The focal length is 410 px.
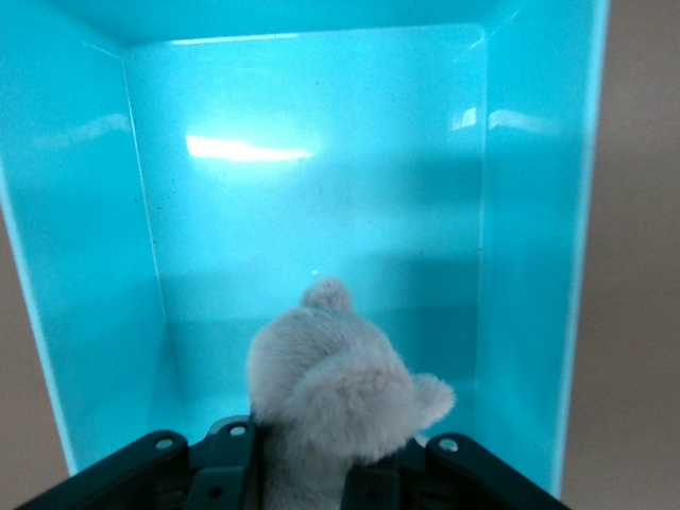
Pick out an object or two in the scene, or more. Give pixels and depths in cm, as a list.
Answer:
- grey plush toy [335,398]: 11.3 cm

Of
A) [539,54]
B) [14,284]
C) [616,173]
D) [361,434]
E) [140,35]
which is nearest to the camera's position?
[361,434]

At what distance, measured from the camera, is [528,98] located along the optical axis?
205mm

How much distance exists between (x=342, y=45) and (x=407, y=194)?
3.87 inches

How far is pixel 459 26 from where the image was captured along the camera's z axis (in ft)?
0.79

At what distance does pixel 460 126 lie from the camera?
257 mm

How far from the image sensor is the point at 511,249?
0.24m

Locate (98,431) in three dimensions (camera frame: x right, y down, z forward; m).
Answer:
(-0.131, 0.092, 0.217)

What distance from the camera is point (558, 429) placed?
200 mm

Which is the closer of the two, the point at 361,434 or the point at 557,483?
the point at 361,434

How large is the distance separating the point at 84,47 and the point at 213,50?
6.7 cm

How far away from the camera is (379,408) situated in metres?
0.11

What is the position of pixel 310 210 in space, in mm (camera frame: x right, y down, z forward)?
(-21, -32, 269)

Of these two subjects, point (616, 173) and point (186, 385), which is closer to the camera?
point (616, 173)

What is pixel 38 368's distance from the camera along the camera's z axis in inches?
11.79

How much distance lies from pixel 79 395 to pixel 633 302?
1.138ft

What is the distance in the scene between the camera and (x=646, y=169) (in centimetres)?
26.2

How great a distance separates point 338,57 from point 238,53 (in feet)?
0.20
